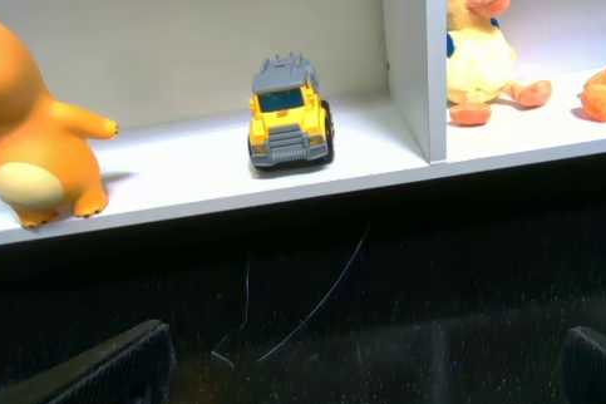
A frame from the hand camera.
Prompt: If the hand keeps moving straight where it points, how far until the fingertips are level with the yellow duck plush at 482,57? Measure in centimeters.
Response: 30.7 cm

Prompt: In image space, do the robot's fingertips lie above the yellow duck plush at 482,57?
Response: no

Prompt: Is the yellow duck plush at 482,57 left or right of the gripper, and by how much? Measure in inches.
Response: right 3.9 in

